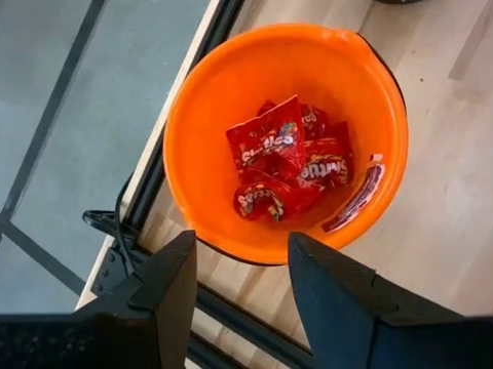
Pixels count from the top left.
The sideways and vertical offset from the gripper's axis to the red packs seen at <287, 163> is 51mm right and 21mm down.
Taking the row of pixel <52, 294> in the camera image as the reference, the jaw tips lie above it.
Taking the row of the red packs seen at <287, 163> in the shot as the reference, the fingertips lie below it.
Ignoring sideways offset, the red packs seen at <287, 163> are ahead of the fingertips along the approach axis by 173mm.
